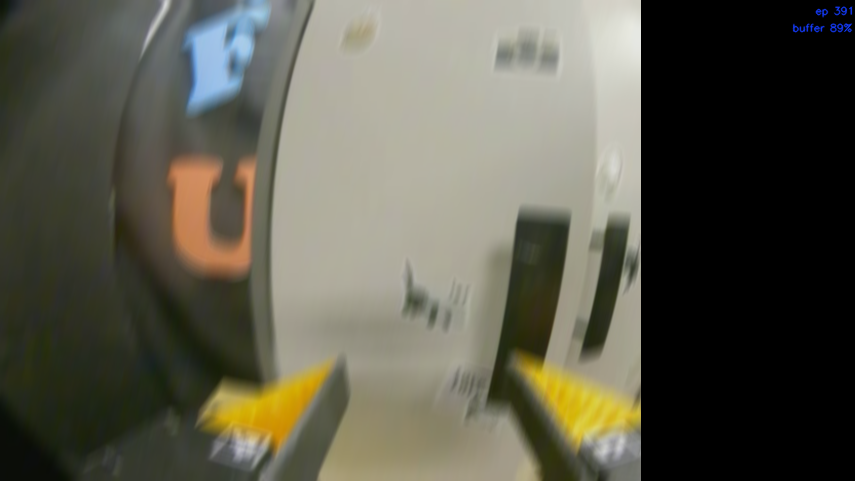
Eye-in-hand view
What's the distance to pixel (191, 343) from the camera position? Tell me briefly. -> Close to 896 millimetres.
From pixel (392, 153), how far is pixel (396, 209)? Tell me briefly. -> Looks like 46 millimetres.
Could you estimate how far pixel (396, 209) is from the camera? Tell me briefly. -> Somewhere near 227 millimetres.
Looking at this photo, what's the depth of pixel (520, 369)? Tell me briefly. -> It's 112 millimetres away.
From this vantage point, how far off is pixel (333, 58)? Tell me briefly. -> It's about 241 millimetres away.
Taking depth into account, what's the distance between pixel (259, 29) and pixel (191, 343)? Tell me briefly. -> Around 1002 millimetres, point to point.
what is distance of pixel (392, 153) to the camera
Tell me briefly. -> Looks like 224 millimetres.
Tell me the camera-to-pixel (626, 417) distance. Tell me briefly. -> Approximately 54 millimetres.
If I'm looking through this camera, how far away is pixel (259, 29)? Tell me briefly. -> Around 725 millimetres.
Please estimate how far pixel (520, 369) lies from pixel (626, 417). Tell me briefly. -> The distance is about 58 millimetres.
